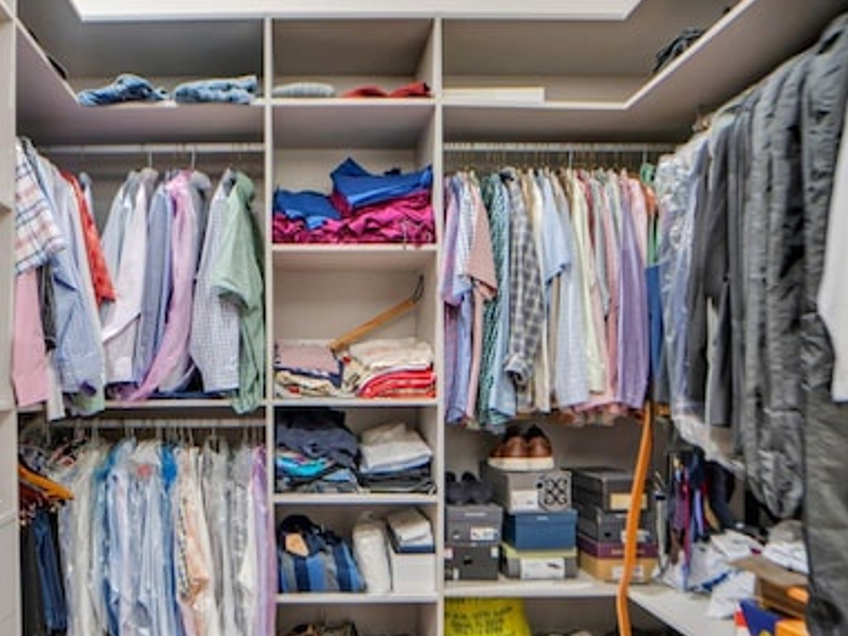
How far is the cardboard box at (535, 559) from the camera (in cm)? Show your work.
Opposite edges: (502, 561), (577, 566)
Actual span ≈ 24.4 cm
Span in pixels = sqrt((577 - 502)^2 + (566 - 561)^2) = 75 px
Focal length ≈ 590 px
Distance = focal length * actual span / span in pixels = 590 * 24.4 / 75 = 191.9 cm
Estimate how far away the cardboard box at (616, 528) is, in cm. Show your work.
Opposite edges: (577, 523), (654, 532)
Actual span ≈ 25.6 cm
Span in pixels = sqrt((654 - 577)^2 + (532 - 523)^2) = 78 px
Distance = focal length * actual span / span in pixels = 590 * 25.6 / 78 = 193.6 cm
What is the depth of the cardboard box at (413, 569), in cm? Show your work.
Opposite edges: (390, 571), (437, 571)
Actual span ≈ 14.7 cm
Span in pixels = 437 - 390 = 47 px
Distance = focal length * actual span / span in pixels = 590 * 14.7 / 47 = 184.5 cm
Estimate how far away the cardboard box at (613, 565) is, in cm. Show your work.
Opposite edges: (579, 567), (658, 567)
Actual span ≈ 25.8 cm
Span in pixels = 658 - 579 = 79 px
Distance = focal length * actual span / span in pixels = 590 * 25.8 / 79 = 192.7 cm
